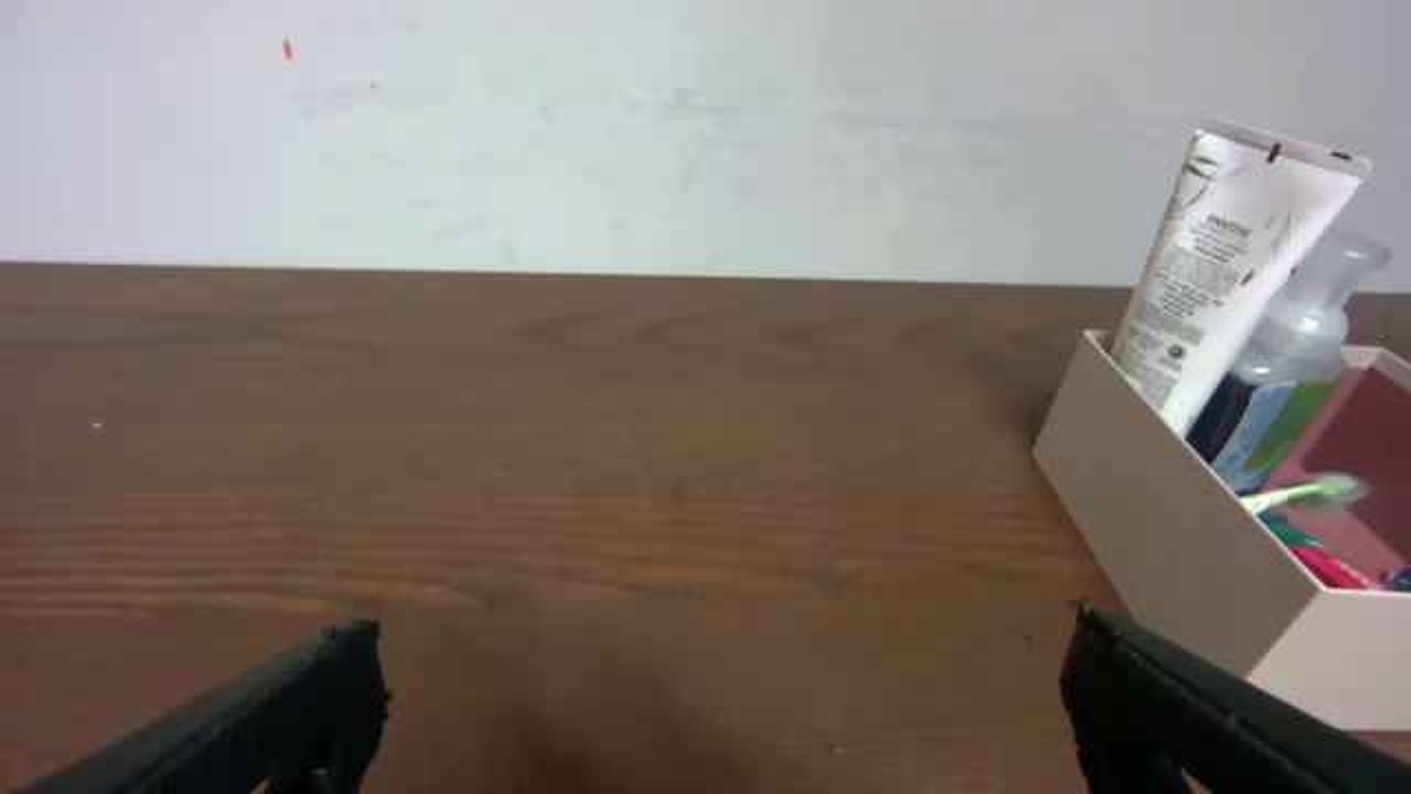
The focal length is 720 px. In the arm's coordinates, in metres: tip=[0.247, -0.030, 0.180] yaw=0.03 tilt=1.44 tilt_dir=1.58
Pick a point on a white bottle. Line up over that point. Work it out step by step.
White bottle: at (1271, 395)
Where the gripper would land: below the image
Error right in the image: about 0.308 m
Error up in the image: about 0.250 m
Image right, in the arm's axes = (cos(yaw), sin(yaw)) = (cos(0.03), sin(0.03)) = (1.000, 0.030)
Image up, in the arm's axes = (-sin(yaw), cos(yaw)) = (-0.030, 1.000)
Move = error right * image right + error up * image up = 0.308 * (1.000, 0.030) + 0.250 * (-0.030, 1.000) = (0.300, 0.259) m
New position = tip + move = (0.247, -0.030) + (0.300, 0.259) = (0.547, 0.229) m
Distance to move = sqrt(0.300^2 + 0.259^2) = 0.396 m
Lined up before the move (within 0.02 m)? 0.396 >= 0.02, so no
